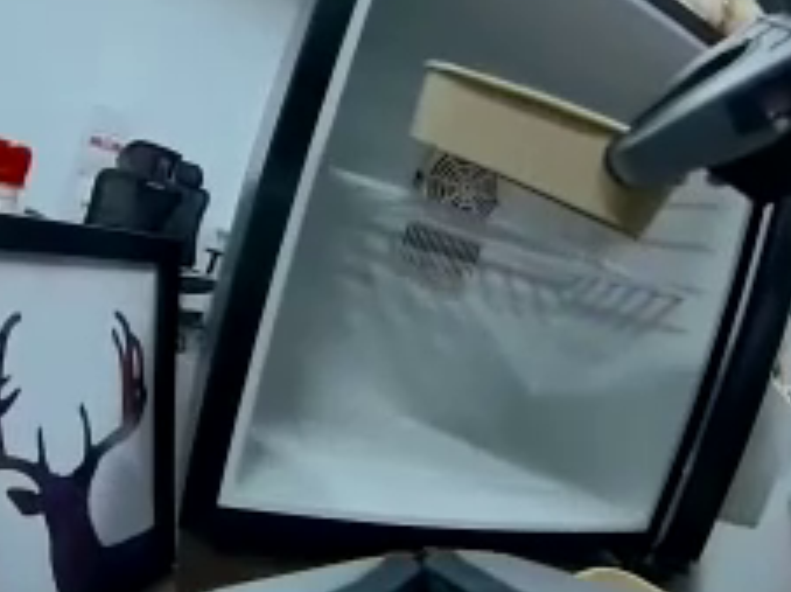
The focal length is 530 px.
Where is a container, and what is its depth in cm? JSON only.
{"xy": [526, 145], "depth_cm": 27.1}
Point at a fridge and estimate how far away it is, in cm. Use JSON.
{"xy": [491, 281], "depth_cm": 58.6}
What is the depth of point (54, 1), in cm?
240.3
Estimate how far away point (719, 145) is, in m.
0.206
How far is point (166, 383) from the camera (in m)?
0.291
